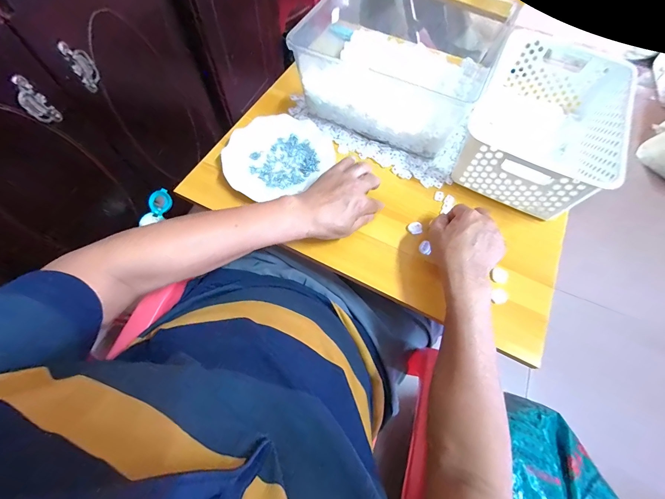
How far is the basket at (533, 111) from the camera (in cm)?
50.2
